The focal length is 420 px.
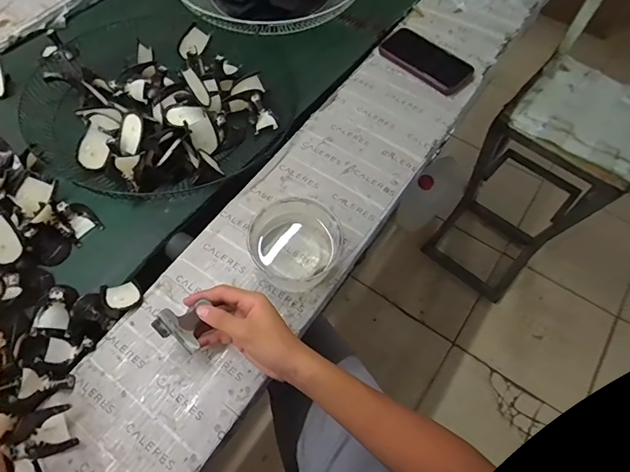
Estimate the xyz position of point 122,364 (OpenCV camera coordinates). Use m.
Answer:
(-0.234, 0.156, 0.502)

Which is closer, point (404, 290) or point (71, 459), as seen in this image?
point (71, 459)

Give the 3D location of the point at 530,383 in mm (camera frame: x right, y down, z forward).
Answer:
(670, 461, 1359)

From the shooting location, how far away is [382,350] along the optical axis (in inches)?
53.42

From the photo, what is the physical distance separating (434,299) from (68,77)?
1221mm

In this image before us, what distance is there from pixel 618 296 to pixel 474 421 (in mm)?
706

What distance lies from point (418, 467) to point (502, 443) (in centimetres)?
95.6

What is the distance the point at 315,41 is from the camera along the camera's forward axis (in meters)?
0.85

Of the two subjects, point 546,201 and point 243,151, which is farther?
point 546,201

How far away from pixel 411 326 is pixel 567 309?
1.804 feet

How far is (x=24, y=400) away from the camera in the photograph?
1.535 feet

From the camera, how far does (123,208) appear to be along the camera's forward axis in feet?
2.05

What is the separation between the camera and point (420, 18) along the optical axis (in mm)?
828

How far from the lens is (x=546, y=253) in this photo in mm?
1507

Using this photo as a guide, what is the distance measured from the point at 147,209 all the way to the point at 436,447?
0.49 m

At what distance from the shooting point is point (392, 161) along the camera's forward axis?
658 millimetres

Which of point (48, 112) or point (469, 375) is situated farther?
point (469, 375)

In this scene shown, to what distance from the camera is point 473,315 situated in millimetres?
1446

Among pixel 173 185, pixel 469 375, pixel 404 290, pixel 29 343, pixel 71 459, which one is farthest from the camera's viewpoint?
pixel 404 290

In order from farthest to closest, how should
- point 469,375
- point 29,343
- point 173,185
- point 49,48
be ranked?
1. point 469,375
2. point 49,48
3. point 173,185
4. point 29,343

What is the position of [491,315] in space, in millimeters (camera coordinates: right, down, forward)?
(588, 268, 1452)

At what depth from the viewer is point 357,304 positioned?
1.43 m

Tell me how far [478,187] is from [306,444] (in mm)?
1262
